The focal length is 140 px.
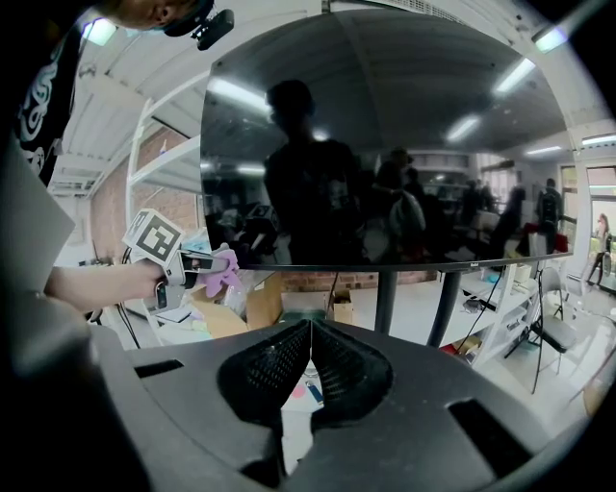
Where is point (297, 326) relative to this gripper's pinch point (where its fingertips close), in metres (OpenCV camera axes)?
(-0.003, 0.003, -0.012)

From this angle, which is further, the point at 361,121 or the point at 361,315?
the point at 361,315

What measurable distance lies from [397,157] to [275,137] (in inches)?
8.79

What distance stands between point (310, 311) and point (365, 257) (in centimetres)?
67.0

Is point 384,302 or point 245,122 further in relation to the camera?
point 384,302

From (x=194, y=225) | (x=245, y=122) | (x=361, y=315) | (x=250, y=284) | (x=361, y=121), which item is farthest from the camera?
(x=194, y=225)

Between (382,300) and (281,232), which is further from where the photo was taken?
(382,300)

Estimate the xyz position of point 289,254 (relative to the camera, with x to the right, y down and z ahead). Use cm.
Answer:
(-4.6, 1.3, 29.5)

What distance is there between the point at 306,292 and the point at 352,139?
1.019 metres

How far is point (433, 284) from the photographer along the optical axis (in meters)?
0.950

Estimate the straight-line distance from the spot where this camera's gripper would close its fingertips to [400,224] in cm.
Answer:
21.7

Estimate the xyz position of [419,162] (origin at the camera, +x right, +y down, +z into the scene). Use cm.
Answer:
(17.7, -14.1, 18.7)

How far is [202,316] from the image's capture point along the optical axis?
56.2 centimetres

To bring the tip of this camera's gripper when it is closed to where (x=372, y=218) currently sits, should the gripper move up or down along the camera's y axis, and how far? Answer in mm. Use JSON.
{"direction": "up", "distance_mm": 103}

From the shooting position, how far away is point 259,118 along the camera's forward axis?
0.761 feet

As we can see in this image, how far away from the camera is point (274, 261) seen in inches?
12.15

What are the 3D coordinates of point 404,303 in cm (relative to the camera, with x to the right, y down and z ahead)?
(59.2, 35.5, 80.0)

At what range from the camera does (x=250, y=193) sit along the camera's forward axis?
0.282 m

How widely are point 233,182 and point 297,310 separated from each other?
2.509 ft

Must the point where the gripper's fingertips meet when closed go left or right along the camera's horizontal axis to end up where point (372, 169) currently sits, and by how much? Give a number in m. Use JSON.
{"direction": "right", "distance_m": 0.106}

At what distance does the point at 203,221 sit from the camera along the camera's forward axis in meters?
1.000

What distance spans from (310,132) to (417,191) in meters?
0.212

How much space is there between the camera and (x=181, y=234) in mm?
182

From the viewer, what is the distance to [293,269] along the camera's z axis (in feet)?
0.988

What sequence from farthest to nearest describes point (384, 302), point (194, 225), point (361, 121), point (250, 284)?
point (194, 225) > point (250, 284) > point (384, 302) > point (361, 121)

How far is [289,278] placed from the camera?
3.610 feet

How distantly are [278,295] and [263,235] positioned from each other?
524 millimetres
